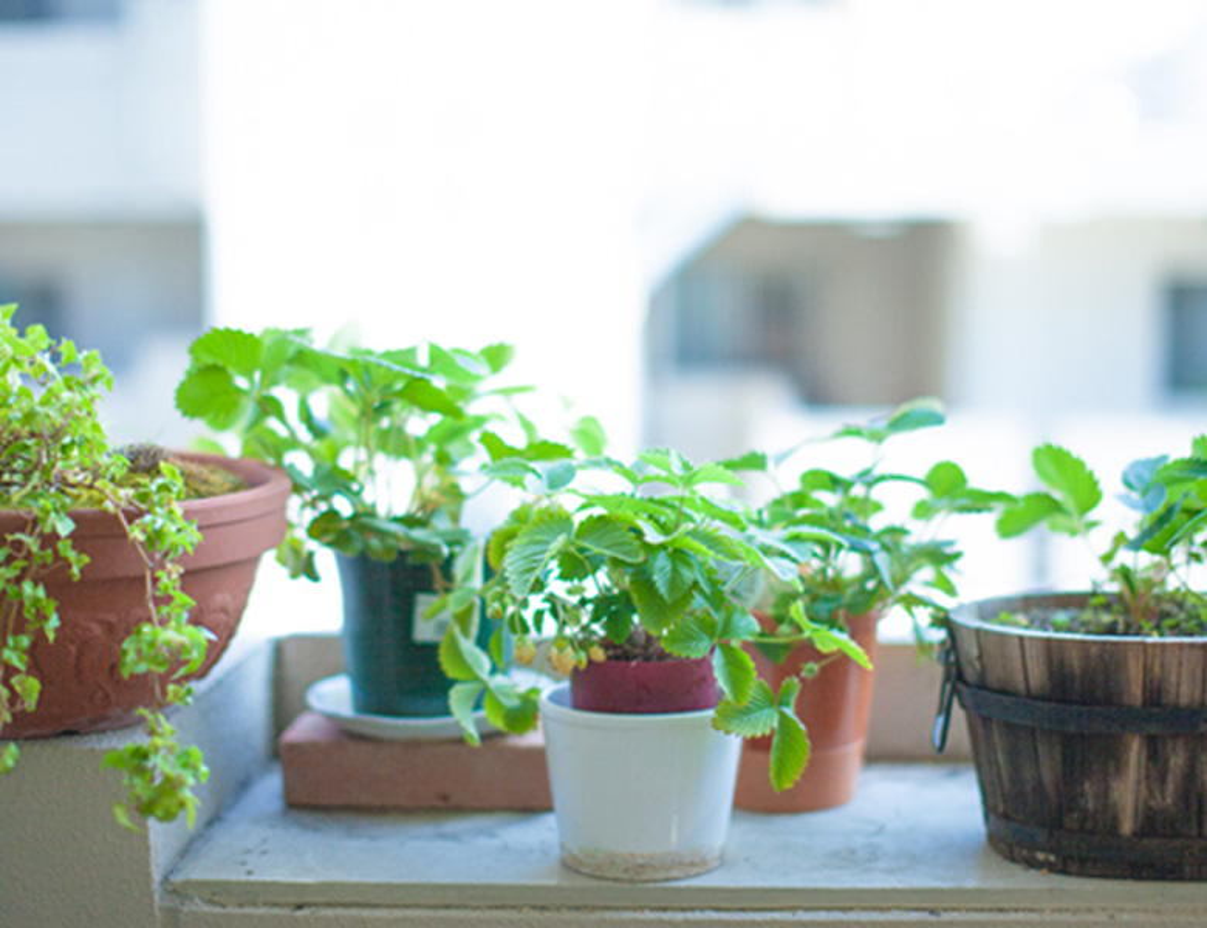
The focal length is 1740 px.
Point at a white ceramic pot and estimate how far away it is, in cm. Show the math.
Position in the image: (638, 789)
Endpoints: (545, 740), (724, 835)
Size in the image = √((724 - 545)² + (835 - 740)²) = 203 px
True size ≈ 12.9 cm
Distance = focal length · true size / size in the image = 1740 · 12.9 / 203 = 110.6 cm
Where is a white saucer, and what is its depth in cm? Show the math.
Position in the image: (378, 724)
Endpoints: (307, 698), (491, 732)
Size in the image = √((491 - 307)² + (732 - 698)²) = 187 px
True size ≈ 13.3 cm
Distance = focal length · true size / size in the image = 1740 · 13.3 / 187 = 123.8 cm
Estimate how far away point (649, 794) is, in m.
1.094
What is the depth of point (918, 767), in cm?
134.7
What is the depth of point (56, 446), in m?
1.043
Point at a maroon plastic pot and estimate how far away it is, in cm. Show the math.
Position in the image: (644, 685)
Endpoints: (570, 689), (715, 684)
Size in the image = √((715 - 570)² + (689 - 684)²) = 145 px
True size ≈ 9.2 cm
Distance = focal length · true size / size in the image = 1740 · 9.2 / 145 = 110.4 cm
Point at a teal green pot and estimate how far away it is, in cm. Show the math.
Position in the image: (395, 636)
Endpoints: (381, 562), (407, 715)
Size in the image = √((407 - 381)² + (715 - 562)²) = 155 px
True size ≈ 11.0 cm
Distance = focal length · true size / size in the image = 1740 · 11.0 / 155 = 123.5 cm
